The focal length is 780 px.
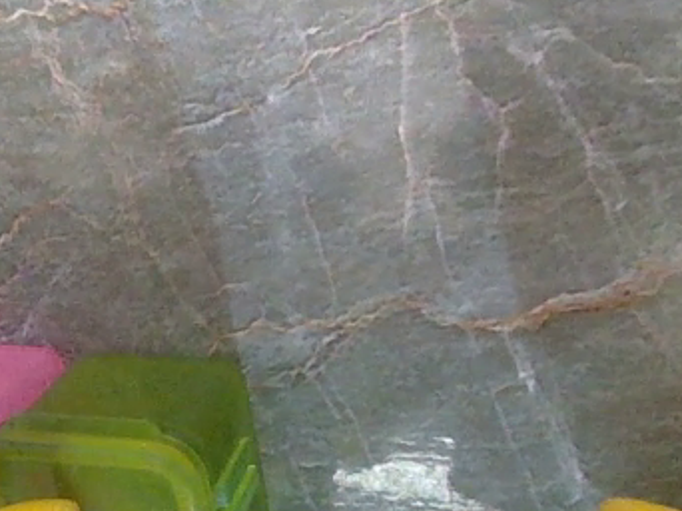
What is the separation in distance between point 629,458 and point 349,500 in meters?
0.039

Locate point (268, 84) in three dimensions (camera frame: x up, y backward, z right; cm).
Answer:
(2.2, -10.2, -1.0)

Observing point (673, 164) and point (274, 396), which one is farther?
point (274, 396)

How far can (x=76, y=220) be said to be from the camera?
114 millimetres

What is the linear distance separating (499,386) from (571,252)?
0.020 m

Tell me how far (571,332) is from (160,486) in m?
0.053

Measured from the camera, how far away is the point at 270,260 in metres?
0.107

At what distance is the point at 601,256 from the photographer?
0.313 feet

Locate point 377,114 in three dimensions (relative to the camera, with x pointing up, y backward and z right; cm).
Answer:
(1.8, -9.9, 0.5)

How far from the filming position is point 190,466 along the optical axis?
0.092 m

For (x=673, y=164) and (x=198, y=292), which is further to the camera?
(x=198, y=292)

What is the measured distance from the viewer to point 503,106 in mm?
95

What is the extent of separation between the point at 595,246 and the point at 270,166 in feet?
0.141

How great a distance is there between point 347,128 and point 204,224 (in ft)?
0.081

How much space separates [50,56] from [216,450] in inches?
2.35

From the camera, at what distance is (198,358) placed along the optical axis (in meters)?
0.114

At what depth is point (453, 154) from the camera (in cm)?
9.8

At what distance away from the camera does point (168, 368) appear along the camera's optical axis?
111mm

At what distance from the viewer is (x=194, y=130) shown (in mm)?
106

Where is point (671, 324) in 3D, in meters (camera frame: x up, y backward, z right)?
(-0.008, -0.095, 0.040)
